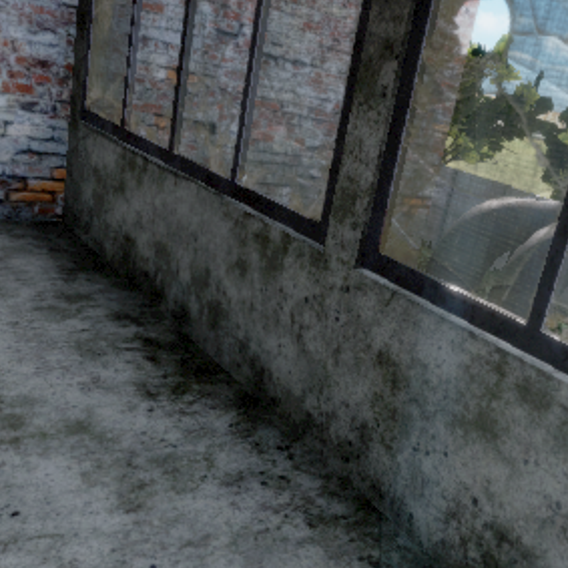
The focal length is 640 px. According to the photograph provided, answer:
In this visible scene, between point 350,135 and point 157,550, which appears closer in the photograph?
point 157,550

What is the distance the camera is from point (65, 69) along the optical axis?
4.91 m

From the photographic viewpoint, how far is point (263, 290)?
9.63 ft

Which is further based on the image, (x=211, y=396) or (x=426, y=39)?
(x=211, y=396)

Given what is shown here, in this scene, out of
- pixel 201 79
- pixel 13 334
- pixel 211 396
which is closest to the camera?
pixel 211 396

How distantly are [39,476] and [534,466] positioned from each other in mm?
1622

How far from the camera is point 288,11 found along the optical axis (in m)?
5.64

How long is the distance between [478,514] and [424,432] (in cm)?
32

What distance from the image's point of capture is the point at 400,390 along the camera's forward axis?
2.23 m

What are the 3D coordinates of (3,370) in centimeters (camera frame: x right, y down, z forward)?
(-117, 37, 294)

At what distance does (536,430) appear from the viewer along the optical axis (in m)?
1.77

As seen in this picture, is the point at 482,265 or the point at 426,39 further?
the point at 482,265

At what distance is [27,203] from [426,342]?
3.88 meters

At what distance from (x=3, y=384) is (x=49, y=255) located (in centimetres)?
177

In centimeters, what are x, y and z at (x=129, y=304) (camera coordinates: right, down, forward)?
(-86, 12, 388)

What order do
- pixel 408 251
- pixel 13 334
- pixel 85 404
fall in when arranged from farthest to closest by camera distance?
pixel 408 251 → pixel 13 334 → pixel 85 404

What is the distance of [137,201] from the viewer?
160 inches

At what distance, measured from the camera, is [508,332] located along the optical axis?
1865 millimetres

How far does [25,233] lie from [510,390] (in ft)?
12.9

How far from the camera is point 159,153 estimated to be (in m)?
3.81

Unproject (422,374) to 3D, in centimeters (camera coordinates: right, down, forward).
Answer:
(48, 31, 214)

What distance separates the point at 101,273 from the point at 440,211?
25.3m

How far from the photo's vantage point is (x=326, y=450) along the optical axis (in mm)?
2596
